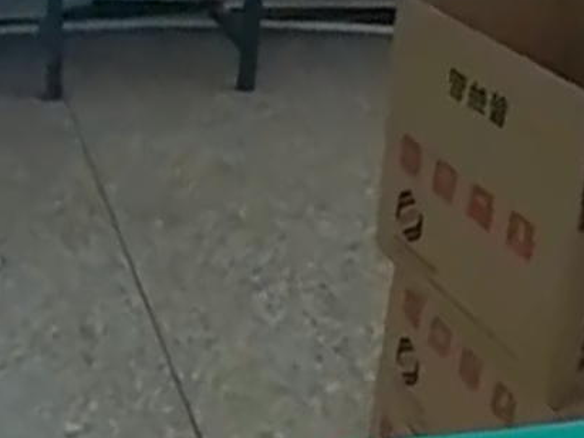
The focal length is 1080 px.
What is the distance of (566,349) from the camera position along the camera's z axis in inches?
40.55

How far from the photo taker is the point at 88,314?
1.85 meters

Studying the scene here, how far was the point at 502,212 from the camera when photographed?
105.8cm

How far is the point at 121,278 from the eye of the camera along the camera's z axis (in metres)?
1.90

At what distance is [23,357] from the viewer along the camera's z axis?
1.74 m

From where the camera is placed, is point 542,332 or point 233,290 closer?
point 542,332

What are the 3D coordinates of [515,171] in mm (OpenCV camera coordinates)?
(211, -45, 1017)

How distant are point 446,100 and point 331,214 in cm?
118.1

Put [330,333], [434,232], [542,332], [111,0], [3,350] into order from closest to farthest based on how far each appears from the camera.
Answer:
[542,332], [434,232], [3,350], [330,333], [111,0]

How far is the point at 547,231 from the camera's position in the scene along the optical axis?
99.8 centimetres

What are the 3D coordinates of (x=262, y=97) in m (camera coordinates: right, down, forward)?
(-0.074, -0.300, 2.659)

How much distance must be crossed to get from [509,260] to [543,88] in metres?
0.20

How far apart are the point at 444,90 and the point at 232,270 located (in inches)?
43.24

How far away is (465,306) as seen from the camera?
118.5cm

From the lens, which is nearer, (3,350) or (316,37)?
(3,350)

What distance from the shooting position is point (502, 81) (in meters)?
0.98

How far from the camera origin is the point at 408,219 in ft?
3.99

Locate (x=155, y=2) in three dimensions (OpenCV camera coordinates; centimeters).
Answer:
(-36.5, -58.0, 287.8)

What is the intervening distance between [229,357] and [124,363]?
0.591 ft

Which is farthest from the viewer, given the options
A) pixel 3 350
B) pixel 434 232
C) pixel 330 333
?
pixel 330 333

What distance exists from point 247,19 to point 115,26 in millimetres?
383

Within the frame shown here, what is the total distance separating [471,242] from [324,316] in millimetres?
822

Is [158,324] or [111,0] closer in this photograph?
[158,324]
